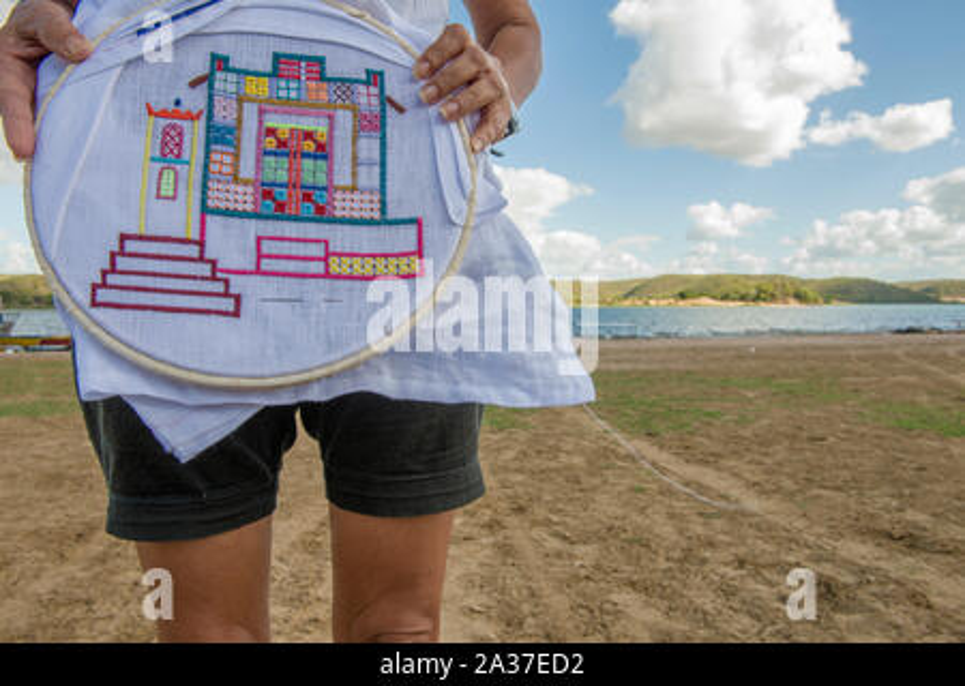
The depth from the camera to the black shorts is 0.792m.
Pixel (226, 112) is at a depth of 0.791m.
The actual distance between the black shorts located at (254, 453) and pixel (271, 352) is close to 0.124m.
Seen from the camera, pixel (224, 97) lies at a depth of 0.793m.
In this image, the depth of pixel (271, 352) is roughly 0.761m.
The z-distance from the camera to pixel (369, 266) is 0.805m.
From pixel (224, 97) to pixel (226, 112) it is 0.018m.
